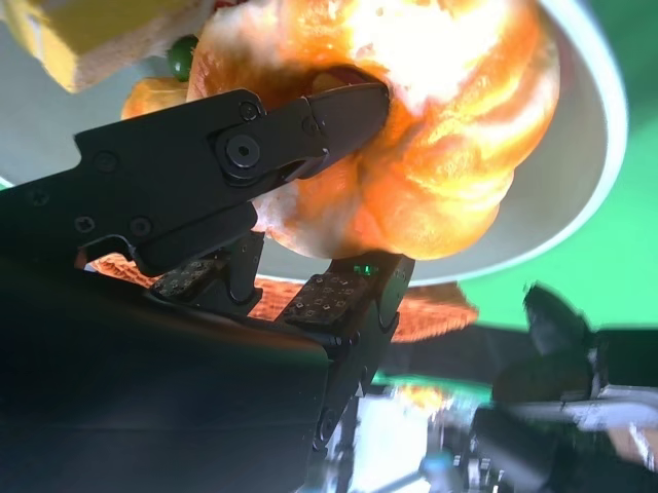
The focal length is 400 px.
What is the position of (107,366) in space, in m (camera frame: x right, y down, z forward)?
(-0.028, 0.015, 0.049)

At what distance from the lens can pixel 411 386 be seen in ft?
3.19

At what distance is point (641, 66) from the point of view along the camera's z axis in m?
0.16

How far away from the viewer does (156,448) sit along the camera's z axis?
5.3 centimetres

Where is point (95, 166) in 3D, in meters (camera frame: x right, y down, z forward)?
(-0.039, -0.013, 0.065)

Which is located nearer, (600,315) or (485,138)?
(485,138)

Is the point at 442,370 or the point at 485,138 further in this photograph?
the point at 442,370

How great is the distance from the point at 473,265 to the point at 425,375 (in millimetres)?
749

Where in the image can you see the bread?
(442,154)

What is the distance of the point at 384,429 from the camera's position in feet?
5.07

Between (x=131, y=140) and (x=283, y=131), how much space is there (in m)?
0.03

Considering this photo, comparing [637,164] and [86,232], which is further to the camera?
[637,164]

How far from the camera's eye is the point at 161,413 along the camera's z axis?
2.08 inches

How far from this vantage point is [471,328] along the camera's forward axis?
90.7cm

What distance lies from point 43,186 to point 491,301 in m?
0.53

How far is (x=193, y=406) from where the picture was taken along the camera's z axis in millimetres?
56

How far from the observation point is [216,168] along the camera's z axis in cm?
7.6

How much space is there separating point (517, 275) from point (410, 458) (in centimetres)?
155.0

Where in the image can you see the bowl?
[591,154]
